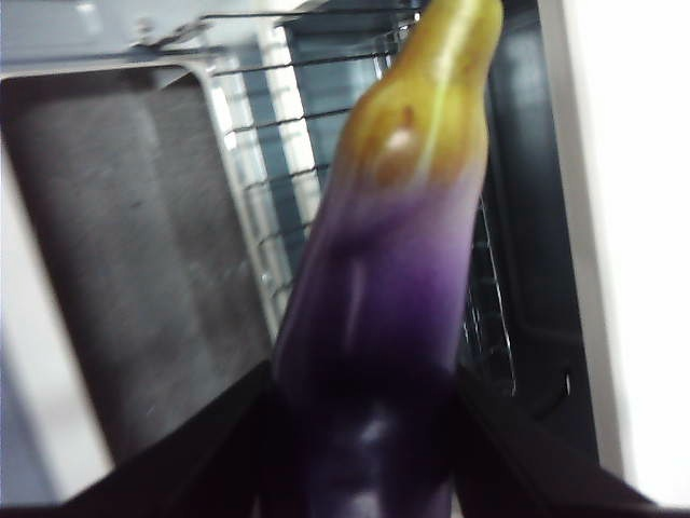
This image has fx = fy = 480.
Q1. The eggplant located at column 377, row 324 closer than 5.6 inches to the lens?
[a] No [b] Yes
A1. b

Q2. The point at column 323, row 303 closer than 8 inches to the lens?
[a] Yes [b] No
A2. a

Q3. The point at column 50, row 198 closer than 20 inches to the lens?
[a] No [b] Yes
A3. b

Q4. The point at column 423, row 480 closer than 8 inches to the lens?
[a] Yes [b] No
A4. a

Q5. The point at column 91, row 284 closer than 4 inches to the lens?
[a] Yes [b] No
A5. b

Q6. The point at column 262, row 471 closer than 2 inches to the lens?
[a] Yes [b] No
A6. b

Q7. Determine the distance from the eggplant located at column 377, row 324 to the point at column 50, row 198.
[a] 11.9 inches [b] 7.9 inches [c] 5.2 inches
A7. b

